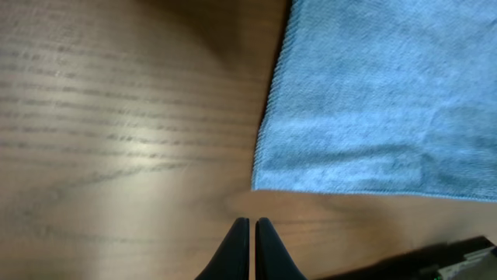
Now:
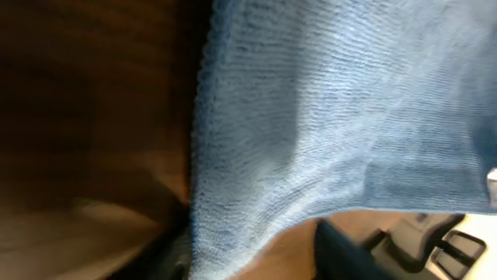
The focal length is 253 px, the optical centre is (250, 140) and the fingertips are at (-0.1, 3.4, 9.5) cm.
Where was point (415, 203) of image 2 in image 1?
[466, 192]
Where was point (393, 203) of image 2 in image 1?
[447, 191]
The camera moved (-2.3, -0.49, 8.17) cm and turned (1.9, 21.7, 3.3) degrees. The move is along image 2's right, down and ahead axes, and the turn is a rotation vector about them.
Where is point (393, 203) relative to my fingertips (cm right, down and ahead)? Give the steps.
Same point in image 1: (447, 191)
Lens distortion: small
With the camera's turn undone = (447, 191) rotated by (-1.9, -21.7, -3.3) degrees = (326, 183)
Parallax in x = 326 - 393 = -67 px
Pixels from centre = 326 - 250 = 76 px
Depth = (focal length * move right - pixels from centre * move ahead) / parallax = (253 * (-2.3) - 76 * 8.17) / (-67) = (-581.9 - 620.92) / (-67) = -1202.82 / (-67) = 18.0 cm
Right of the camera = (x - centre x) * depth / focal length = (393 - 250) * 18.0 / 253 = 10.2 cm
Down from the camera = (y - centre y) * depth / focal length = (203 - 140) * 18.0 / 253 = 4.5 cm
Offset = (right, down, depth) - fingertips = (10.2, 4.5, 18.0) - (-0.1, 3.4, 9.5) = (10.3, 1.1, 8.5) cm
If I closed now, would that point be between the fingertips? no
